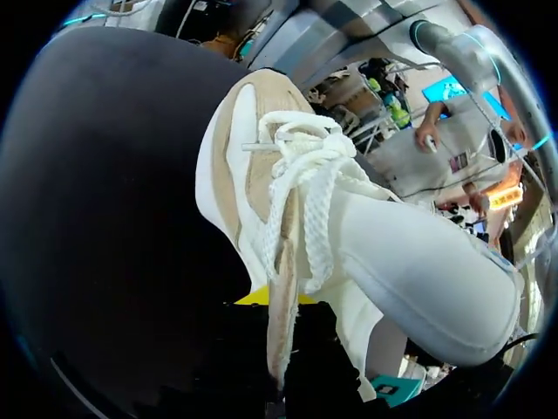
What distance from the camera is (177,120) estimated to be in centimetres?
21.1

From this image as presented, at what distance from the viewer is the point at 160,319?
0.144 meters

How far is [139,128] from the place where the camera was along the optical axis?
17.6cm

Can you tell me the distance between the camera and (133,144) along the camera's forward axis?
0.553ft

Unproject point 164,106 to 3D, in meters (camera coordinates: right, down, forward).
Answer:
(-0.167, -0.160, 0.201)

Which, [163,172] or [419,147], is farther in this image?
[419,147]

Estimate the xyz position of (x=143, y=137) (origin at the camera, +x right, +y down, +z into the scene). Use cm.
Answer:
(-17.3, -9.9, 17.8)

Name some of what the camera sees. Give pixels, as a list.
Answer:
- shoe (296, 210)

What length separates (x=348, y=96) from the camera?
152.2cm

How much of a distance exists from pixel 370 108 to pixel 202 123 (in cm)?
194.9

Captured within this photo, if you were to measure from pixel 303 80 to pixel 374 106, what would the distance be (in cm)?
138.3

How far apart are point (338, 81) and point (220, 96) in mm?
2164

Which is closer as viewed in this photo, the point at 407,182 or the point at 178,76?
the point at 178,76

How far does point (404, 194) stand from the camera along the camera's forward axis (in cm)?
66.6

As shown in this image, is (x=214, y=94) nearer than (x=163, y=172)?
No

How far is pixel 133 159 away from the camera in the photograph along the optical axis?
167 mm

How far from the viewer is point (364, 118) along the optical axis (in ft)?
5.455

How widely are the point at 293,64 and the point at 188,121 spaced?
518 millimetres
